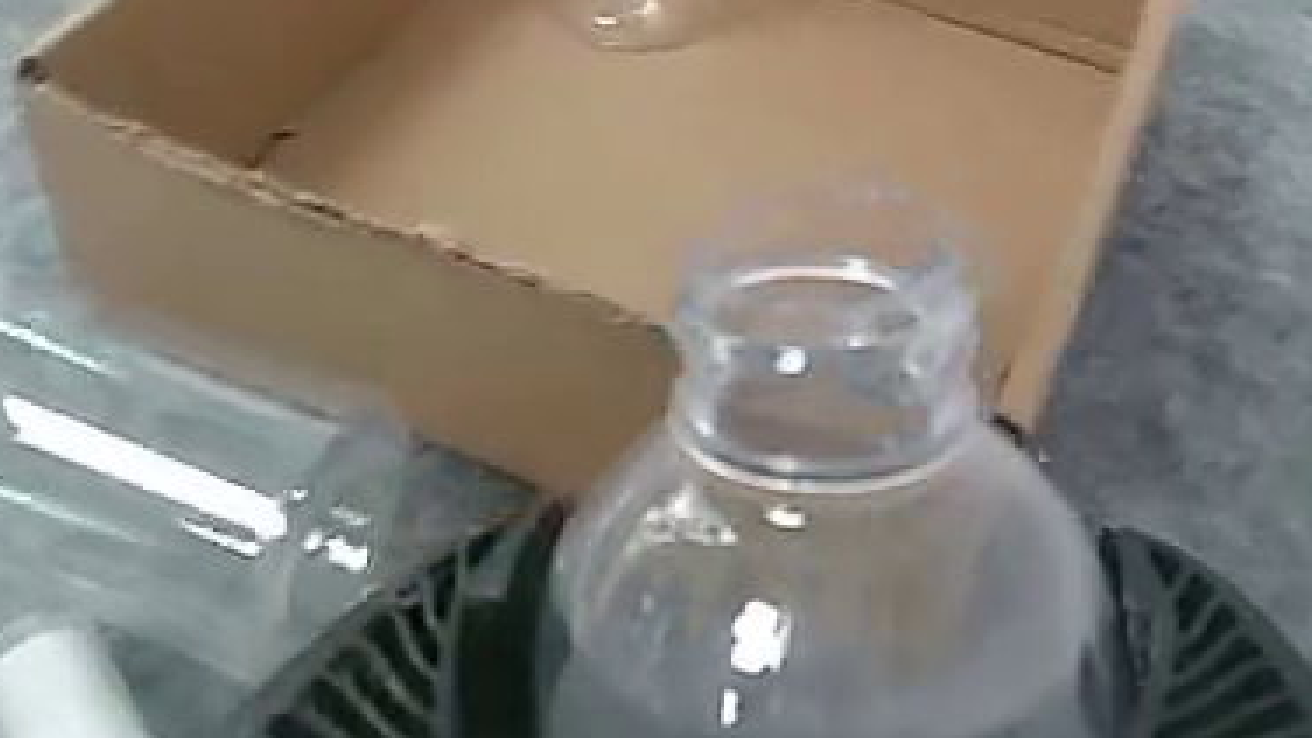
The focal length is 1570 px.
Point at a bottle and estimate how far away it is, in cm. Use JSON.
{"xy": [823, 676], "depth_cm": 10.6}
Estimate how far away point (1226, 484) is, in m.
0.265
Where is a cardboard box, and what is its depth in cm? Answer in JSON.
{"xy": [327, 141], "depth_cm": 30.2}
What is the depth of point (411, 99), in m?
0.313
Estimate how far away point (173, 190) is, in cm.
23.0
